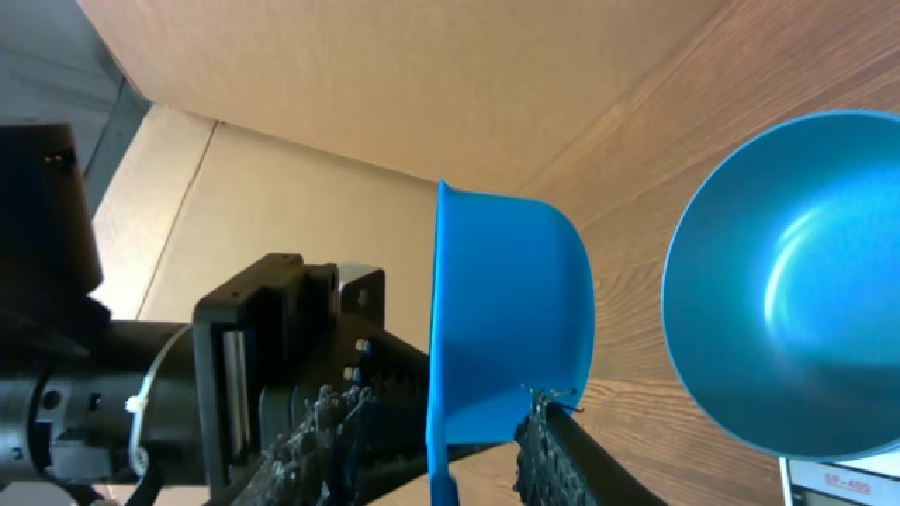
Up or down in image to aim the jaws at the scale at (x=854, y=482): down
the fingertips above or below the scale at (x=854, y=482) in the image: above
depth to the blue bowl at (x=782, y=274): 28.7 centimeters
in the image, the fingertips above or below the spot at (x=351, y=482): above
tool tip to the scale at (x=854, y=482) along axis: 10.3 centimeters
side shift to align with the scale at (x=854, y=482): right: 22.2 centimeters
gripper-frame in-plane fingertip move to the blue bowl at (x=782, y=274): right: 21.2 centimeters, down: 6.2 centimeters
